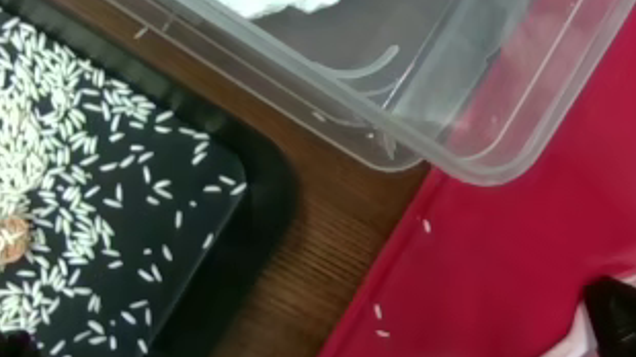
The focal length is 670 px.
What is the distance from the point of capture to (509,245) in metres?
0.309

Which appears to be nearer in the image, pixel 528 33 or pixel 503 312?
pixel 528 33

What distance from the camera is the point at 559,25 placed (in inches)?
8.05

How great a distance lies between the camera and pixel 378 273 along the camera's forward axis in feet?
0.958

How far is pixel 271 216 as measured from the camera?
27.5cm

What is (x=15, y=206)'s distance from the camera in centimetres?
24.6

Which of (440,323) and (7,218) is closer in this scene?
(7,218)

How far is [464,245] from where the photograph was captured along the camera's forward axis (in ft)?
0.991

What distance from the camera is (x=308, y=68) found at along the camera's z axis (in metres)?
0.170

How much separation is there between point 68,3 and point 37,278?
10.0 centimetres

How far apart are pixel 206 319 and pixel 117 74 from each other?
10.1cm

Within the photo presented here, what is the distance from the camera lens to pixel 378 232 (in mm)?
293

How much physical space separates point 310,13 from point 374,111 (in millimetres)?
100

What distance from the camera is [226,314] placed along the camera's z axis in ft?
0.901

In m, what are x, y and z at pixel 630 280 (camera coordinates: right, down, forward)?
(0.160, 0.052, 0.332)

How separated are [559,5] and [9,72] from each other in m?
0.195

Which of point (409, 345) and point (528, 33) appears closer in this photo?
point (528, 33)

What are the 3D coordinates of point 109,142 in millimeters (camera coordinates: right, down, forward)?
(-77, -14, 253)

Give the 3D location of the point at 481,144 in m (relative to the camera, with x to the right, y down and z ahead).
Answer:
(0.049, -0.010, 0.197)

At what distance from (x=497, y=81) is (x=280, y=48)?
0.454ft

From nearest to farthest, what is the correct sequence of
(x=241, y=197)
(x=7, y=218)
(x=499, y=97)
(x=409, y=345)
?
1. (x=499, y=97)
2. (x=7, y=218)
3. (x=241, y=197)
4. (x=409, y=345)

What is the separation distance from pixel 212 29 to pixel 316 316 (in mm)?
127

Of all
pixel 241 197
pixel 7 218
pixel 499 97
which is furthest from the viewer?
pixel 241 197
